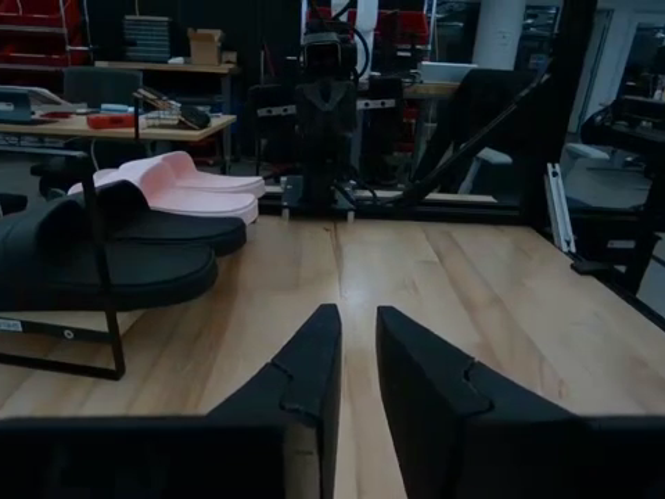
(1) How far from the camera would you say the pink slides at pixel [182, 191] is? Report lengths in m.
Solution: about 0.592 m
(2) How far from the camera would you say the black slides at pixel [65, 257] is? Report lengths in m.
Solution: about 0.368 m
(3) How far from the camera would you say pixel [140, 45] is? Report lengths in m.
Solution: about 4.620 m
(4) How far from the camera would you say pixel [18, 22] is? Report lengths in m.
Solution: about 4.246 m
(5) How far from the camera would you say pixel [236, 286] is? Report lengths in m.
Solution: about 0.511 m
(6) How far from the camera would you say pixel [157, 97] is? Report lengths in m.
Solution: about 2.222 m
